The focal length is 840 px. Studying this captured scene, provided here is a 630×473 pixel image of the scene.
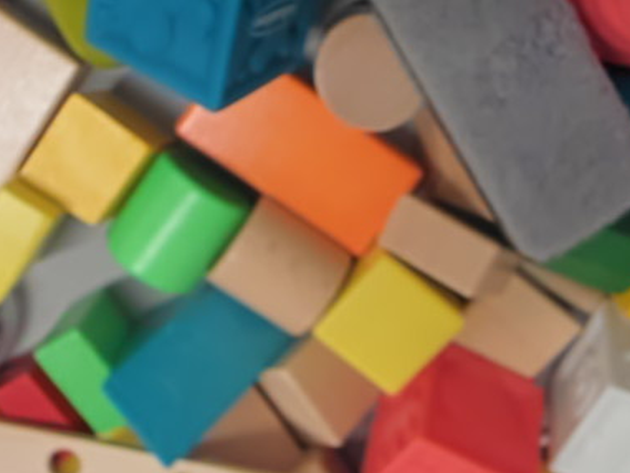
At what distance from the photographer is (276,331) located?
366mm

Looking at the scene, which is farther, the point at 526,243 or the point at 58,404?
the point at 58,404

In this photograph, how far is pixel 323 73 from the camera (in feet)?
0.98

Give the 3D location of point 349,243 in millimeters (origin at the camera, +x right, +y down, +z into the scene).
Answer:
(14, 3, 342)

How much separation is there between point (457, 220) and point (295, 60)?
84 millimetres

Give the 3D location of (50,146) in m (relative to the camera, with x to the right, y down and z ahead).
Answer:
(-0.099, -0.034, 0.321)

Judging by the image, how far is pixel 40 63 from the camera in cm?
32.2

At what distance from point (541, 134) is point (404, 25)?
0.184 ft

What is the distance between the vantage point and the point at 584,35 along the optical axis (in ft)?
0.87

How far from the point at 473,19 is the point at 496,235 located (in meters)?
0.09

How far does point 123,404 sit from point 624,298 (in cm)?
20.2

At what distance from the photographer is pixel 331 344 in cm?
33.5

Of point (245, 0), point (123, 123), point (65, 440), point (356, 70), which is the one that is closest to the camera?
point (245, 0)

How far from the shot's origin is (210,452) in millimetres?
362

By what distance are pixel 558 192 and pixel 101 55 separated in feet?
0.56

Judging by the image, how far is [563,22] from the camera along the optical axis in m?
0.26

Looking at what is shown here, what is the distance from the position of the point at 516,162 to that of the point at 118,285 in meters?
0.19

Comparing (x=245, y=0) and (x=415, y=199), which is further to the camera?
(x=415, y=199)

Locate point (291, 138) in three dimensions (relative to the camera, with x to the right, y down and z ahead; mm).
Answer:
(-9, -38, 328)

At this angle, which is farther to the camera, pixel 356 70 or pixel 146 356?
pixel 146 356

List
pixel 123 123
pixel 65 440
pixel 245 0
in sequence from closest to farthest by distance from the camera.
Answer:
pixel 245 0, pixel 123 123, pixel 65 440

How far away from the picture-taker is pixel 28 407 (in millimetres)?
351

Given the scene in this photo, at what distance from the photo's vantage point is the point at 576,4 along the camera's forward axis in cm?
27.2
